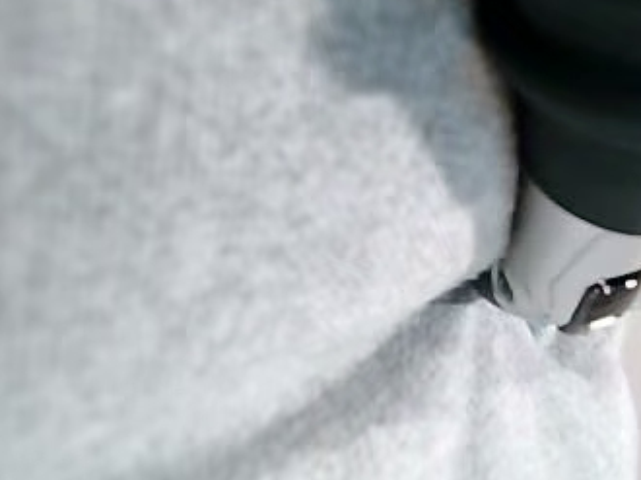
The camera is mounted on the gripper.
### Find the distance between point (274, 263) and the camera. In centimetres, please. Tell me briefly.
In camera coordinates, point (274, 263) has a depth of 6.8 cm.

### I'm checking: point (228, 259) further than 2.8 cm from the camera?
Yes.

### Taking depth into account, what's the distance between point (191, 68) and point (607, 352)? In centimetres, please. Tell me briefly.
distance from point (191, 68) to point (607, 352) is roughly 10.0 cm

### Give the depth of point (191, 68) relative to the camera. In centimetres, please. Tell me briefly.
The distance between the lens and point (191, 68) is 5.7 cm.

### point (560, 309) vs point (340, 119), which is further away
Answer in a sentence.
Between point (560, 309) and point (340, 119), the one lying at greater depth is point (560, 309).

### Camera-to-point (607, 352) range? In centimetres, please. Answer in a sentence.
The estimated depth of point (607, 352) from the camera is 11.6 cm.

### Give me the depth of point (416, 214). In centimetres, please. Answer in a sentence.
From the look of it, point (416, 214) is 7.0 cm from the camera.

### Please give distance of point (228, 259) from point (560, 309). In centimetres, please. Tell me briefly.
Going straight from point (228, 259) to point (560, 309) covers 5.1 cm.

